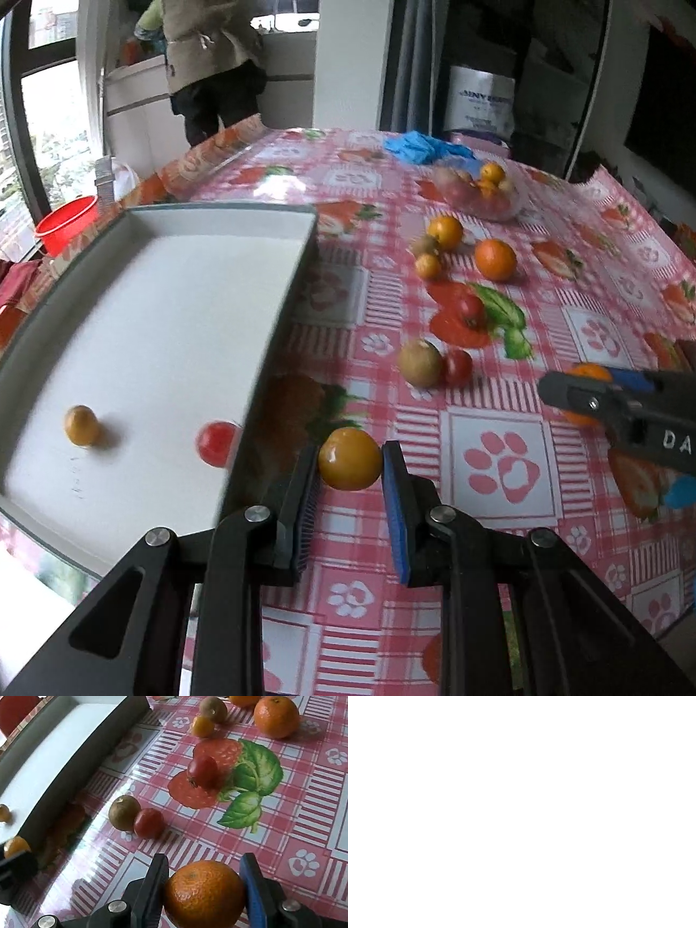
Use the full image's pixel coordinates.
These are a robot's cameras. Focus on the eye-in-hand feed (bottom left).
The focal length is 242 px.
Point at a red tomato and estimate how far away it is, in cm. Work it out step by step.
Location: (149, 823)
Edges: (135, 819), (166, 829)
Apparent span = sqrt((166 - 135)**2 + (829 - 819)**2) = 33 px
Actual span ~ 2.3 cm
Depth = focal length * actual span / apparent span = 242 * 2.3 / 33 = 16.9 cm
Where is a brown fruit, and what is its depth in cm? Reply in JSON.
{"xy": [124, 812], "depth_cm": 16.7}
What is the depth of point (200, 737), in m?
0.221
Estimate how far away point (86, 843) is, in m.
0.189
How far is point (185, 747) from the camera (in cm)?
21.8
